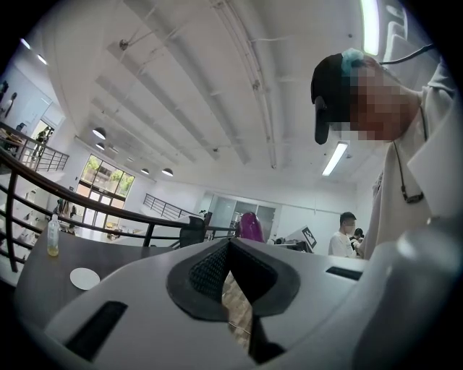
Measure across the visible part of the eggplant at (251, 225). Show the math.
Actual size ≈ 4.9 cm
Endpoints: (238, 222), (261, 228)
Size in pixels = √((261 - 238)² + (228 - 222)²) = 24 px
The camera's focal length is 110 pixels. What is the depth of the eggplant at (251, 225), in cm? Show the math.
Distance from the camera = focal length · actual size / size in pixels = 110 · 4.9 / 24 = 22.5 cm
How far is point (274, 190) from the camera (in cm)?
384.7
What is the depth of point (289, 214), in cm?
336.4
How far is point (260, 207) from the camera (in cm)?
531.2
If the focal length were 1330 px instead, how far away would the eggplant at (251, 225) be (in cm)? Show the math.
Distance from the camera = focal length · actual size / size in pixels = 1330 · 4.9 / 24 = 271.5 cm
